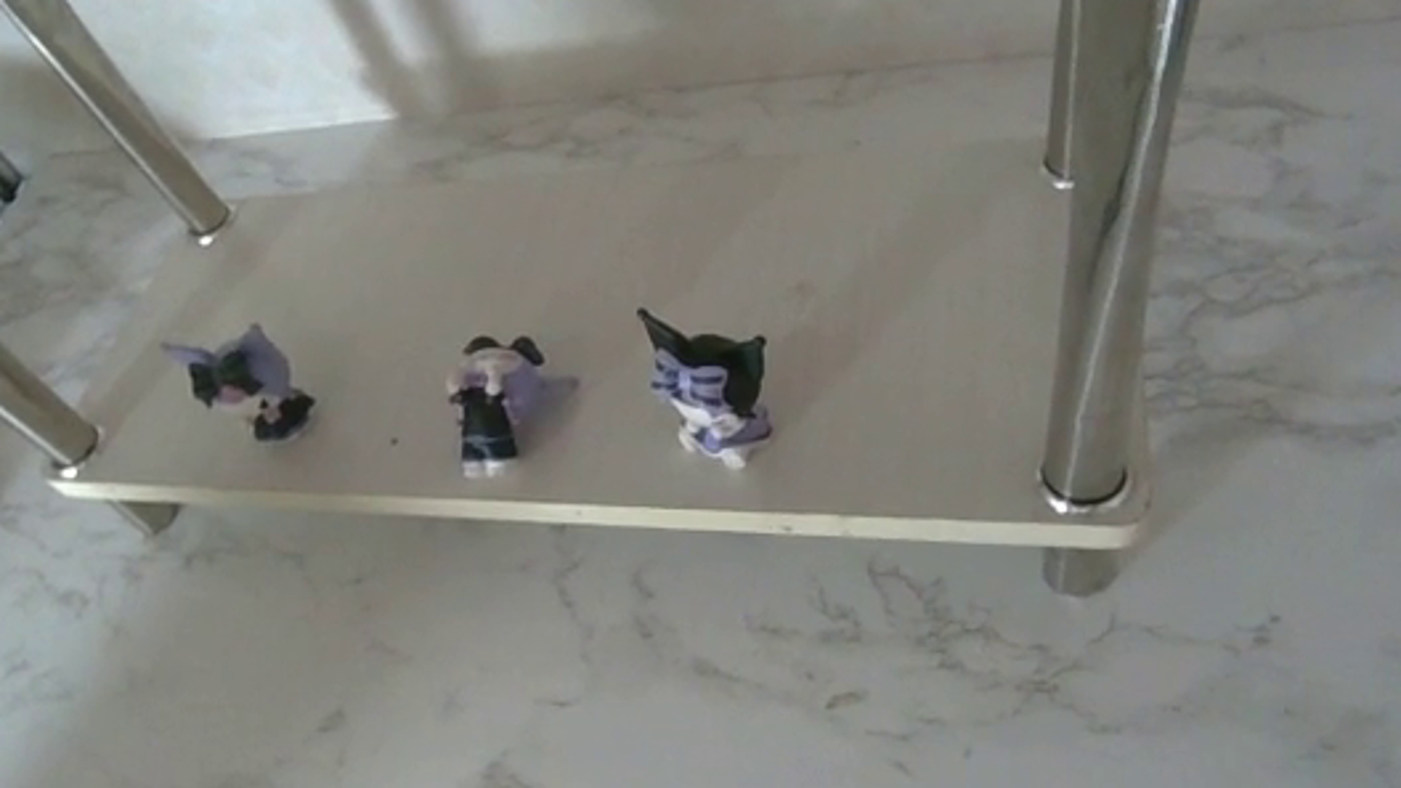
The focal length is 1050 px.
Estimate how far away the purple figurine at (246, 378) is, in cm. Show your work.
Actual size ≈ 3.9 cm
Endpoints: (207, 405), (282, 355)
Apparent size = sqrt((282 - 207)^2 + (405 - 355)^2) = 90 px
Depth = focal length * actual size / apparent size = 1050 * 3.9 / 90 = 45.5 cm
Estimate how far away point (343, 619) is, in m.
0.497
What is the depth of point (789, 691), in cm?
41.4
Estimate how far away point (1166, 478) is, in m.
0.419
